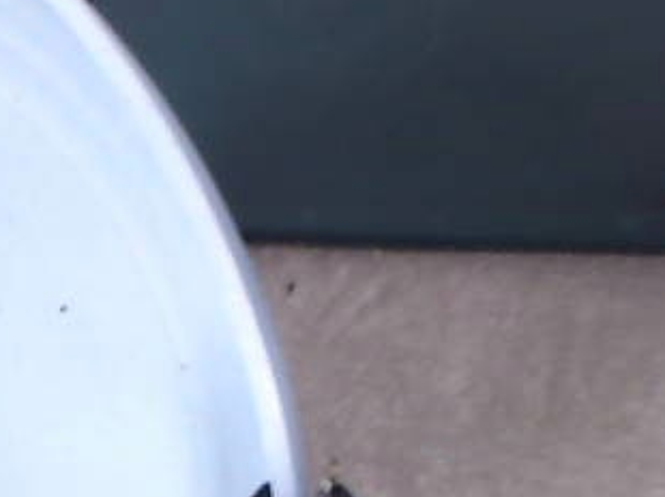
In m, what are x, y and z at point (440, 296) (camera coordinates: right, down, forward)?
(0.037, 0.017, 0.331)

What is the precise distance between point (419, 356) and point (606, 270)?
0.066 m

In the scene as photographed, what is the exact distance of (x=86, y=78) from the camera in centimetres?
14.4

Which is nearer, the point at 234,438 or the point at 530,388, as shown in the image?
the point at 234,438

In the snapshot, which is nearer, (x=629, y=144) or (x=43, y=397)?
(x=43, y=397)

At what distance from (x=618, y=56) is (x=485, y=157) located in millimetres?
55

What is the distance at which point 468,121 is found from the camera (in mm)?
348

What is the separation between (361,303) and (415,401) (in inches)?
1.60

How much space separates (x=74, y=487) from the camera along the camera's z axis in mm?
160

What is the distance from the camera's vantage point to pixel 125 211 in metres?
0.149

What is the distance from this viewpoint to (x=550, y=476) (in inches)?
11.77

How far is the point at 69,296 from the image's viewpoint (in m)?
0.156

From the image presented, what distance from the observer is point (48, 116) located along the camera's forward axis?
15.1 centimetres

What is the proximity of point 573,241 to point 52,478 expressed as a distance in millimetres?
205

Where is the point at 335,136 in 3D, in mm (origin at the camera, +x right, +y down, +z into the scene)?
(1, -42, 362)

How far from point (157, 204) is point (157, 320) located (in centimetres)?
1.8

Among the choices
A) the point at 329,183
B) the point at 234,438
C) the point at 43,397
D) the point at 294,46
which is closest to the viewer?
the point at 234,438

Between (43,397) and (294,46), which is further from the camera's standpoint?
(294,46)

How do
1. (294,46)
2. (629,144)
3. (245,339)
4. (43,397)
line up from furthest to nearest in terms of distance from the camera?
(294,46) → (629,144) → (43,397) → (245,339)

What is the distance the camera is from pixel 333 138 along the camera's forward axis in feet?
1.189

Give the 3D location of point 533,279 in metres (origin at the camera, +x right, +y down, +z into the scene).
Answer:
(0.066, 0.010, 0.323)

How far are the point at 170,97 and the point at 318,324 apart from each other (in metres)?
0.119

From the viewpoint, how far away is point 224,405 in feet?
0.466
